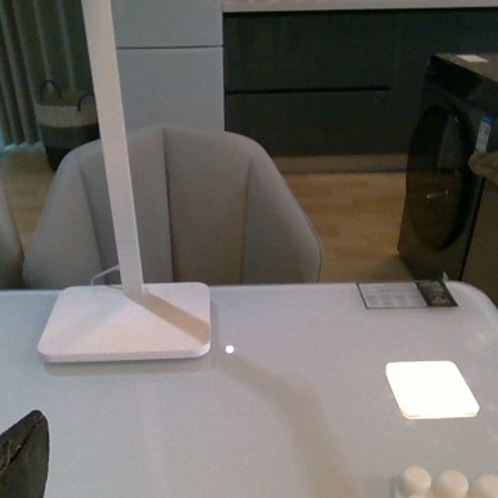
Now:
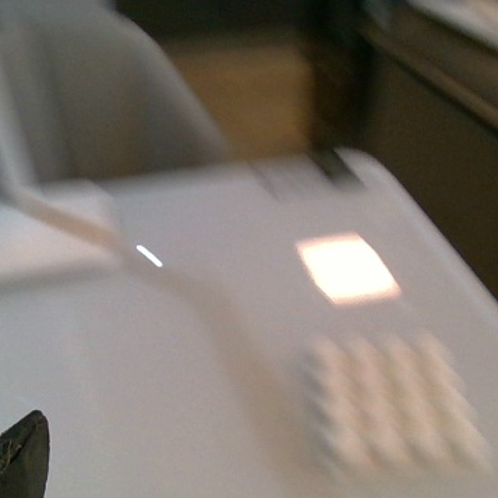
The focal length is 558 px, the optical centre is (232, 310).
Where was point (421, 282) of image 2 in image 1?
out of view
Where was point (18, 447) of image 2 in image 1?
on the gripper
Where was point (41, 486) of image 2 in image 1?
on the gripper
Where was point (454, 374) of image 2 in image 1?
out of view
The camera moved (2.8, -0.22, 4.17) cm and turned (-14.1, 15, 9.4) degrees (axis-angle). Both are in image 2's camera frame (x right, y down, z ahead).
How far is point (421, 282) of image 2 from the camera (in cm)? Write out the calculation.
In image 1: out of view, so can't triangulate
Estimated depth ≈ 60.2 cm
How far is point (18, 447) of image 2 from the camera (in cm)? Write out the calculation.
In image 1: it moves with the camera, so can't triangulate
Estimated depth ≈ 8.7 cm
